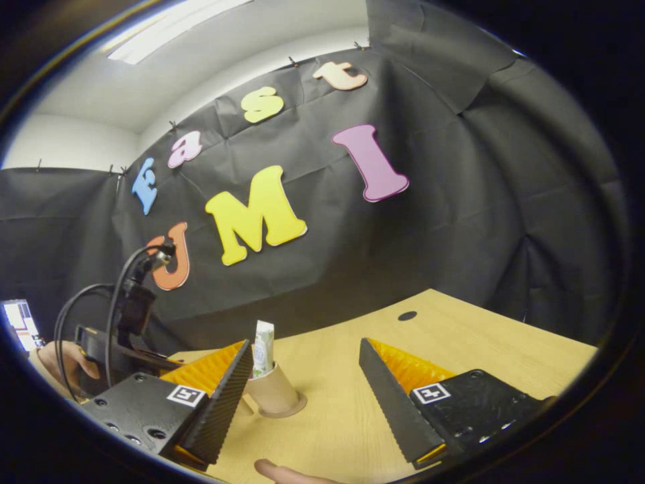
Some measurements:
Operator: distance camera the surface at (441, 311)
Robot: Approximately 46.4 cm
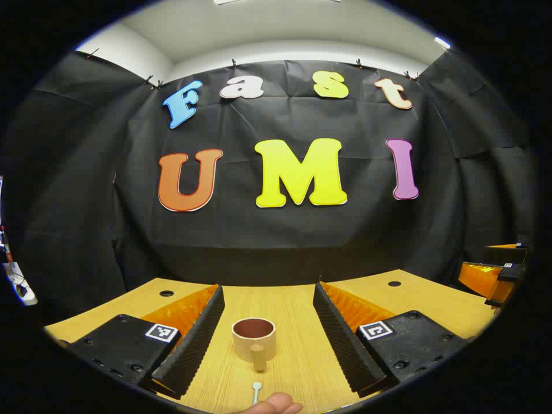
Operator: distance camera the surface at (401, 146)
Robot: Approximately 64.5 cm
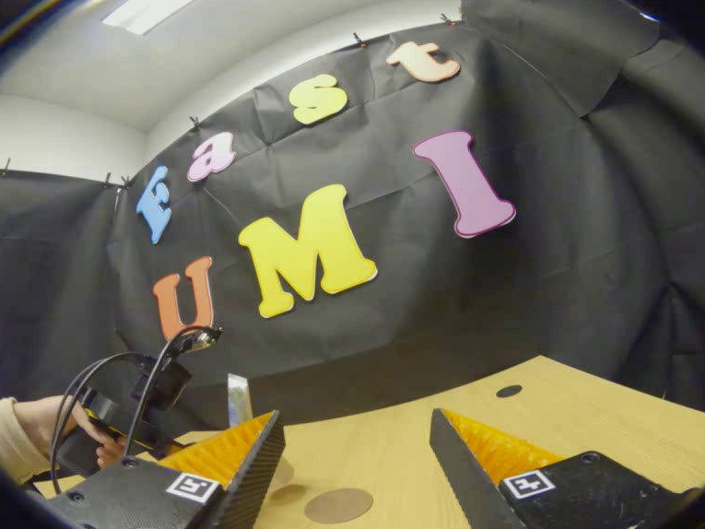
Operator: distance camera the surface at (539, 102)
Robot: Approximately 57.6 cm
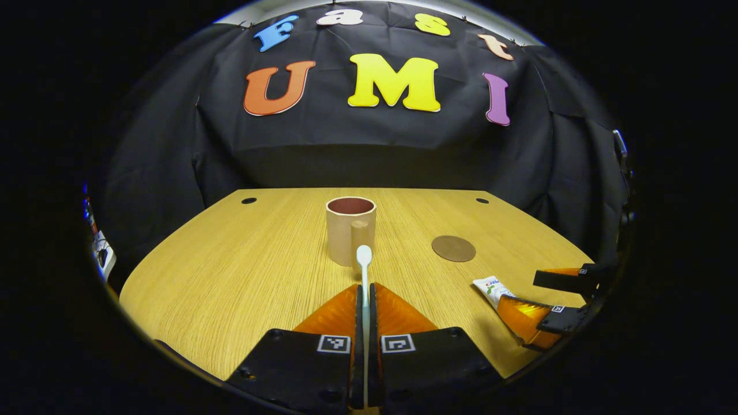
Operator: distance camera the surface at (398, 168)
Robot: Approximately 63.0 cm
